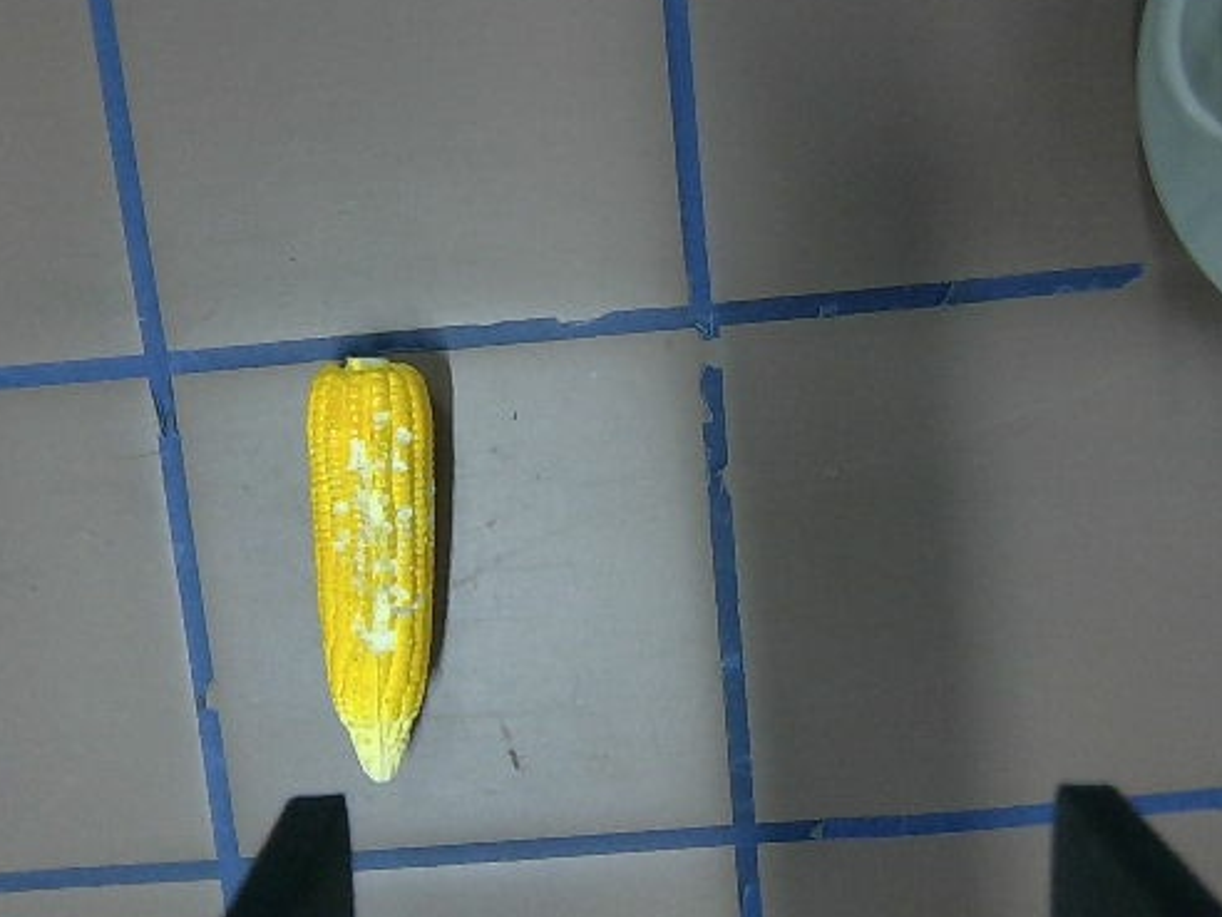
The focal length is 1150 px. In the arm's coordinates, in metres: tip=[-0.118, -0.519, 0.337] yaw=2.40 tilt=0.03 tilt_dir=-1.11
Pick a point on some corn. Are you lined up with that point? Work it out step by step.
Corn: pixel (371, 560)
Spot straight below the gripper: (658, 456)
Error right in the image ≈ -0.116 m
Error up in the image ≈ -0.033 m
Image right, in the arm's axes = (cos(yaw), sin(yaw)) = (cos(2.40), sin(2.40)) = (-0.737, 0.675)
Image up, in the arm's axes = (-sin(yaw), cos(yaw)) = (-0.675, -0.737)
Move = error right × image right + error up × image up = -0.116 × (-0.737, 0.675) + (-0.033) × (-0.675, -0.737) = (0.108, -0.054) m
Target = tip + move = (-0.118, -0.519) + (0.108, -0.054) = (-0.010, -0.573) m
Length of the move = √(0.108² + (-0.054)²) = 0.121 m
Lined up (within 0.02 m)? 0.121 ≥ 0.02, so no
